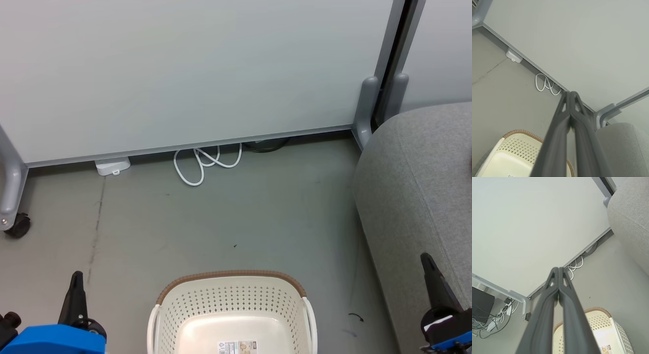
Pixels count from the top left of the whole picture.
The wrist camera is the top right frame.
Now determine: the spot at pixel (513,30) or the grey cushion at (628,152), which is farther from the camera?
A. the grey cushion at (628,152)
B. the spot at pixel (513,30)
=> B
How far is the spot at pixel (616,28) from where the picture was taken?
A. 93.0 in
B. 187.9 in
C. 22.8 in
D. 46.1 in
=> C
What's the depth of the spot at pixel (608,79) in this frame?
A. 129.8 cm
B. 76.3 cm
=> B
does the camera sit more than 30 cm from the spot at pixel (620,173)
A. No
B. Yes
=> B
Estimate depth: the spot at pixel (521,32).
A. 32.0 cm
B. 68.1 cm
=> B
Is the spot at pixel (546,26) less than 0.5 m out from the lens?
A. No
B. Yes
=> A
